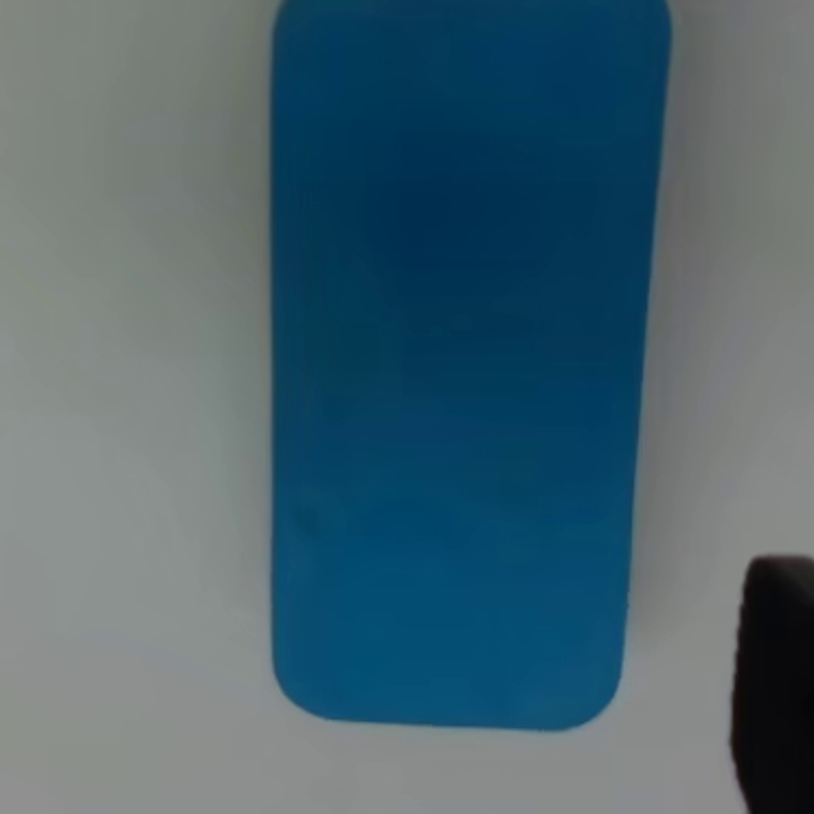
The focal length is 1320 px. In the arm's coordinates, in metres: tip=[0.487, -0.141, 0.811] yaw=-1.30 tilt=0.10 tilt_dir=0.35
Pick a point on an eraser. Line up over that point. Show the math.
Eraser: at (470, 330)
Going straight down, the gripper lands at: (297, 388)
Error right in the image: about 0.023 m
Error up in the image: about 0.008 m
Image right, in the arm's axes = (cos(yaw), sin(yaw)) = (cos(-1.30), sin(-1.30)) = (0.267, -0.964)
Image up, in the arm's axes = (-sin(yaw), cos(yaw)) = (0.964, 0.267)
Move = error right * image right + error up * image up = 0.023 * (0.267, -0.964) + 0.008 * (0.964, 0.267) = (0.014, -0.020) m
Target = tip + move = (0.487, -0.141) + (0.014, -0.020) = (0.501, -0.161) m
Length of the move = sqrt(0.014^2 + (-0.020)^2) = 0.024 m
Lined up to begin with (within 0.02 m)? 0.024 >= 0.02, so no
